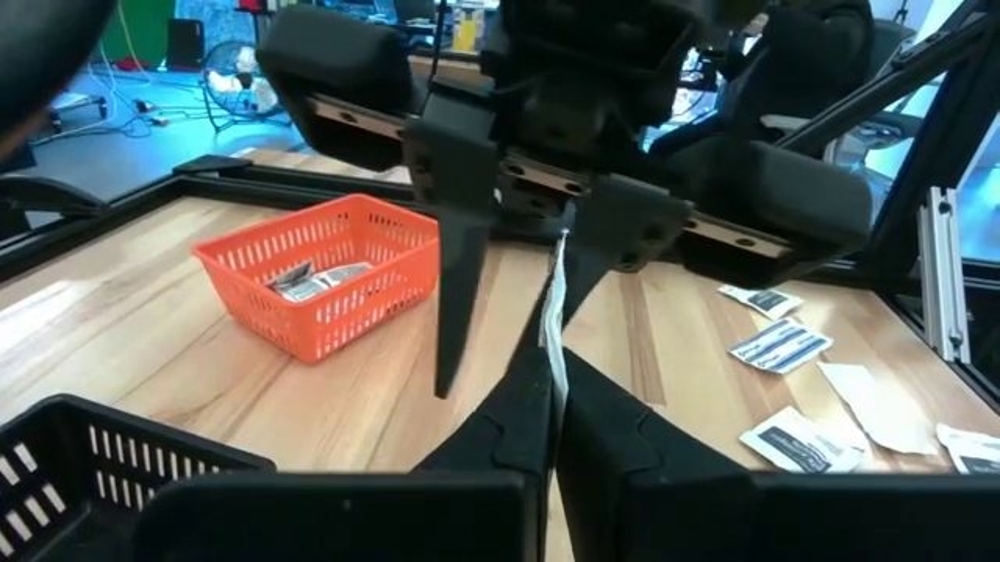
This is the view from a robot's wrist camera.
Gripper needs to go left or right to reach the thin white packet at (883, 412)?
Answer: right
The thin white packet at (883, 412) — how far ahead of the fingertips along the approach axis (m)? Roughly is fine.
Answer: 0.20 m
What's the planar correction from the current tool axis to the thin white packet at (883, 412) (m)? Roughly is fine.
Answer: 0.25 m right and 0.14 m down
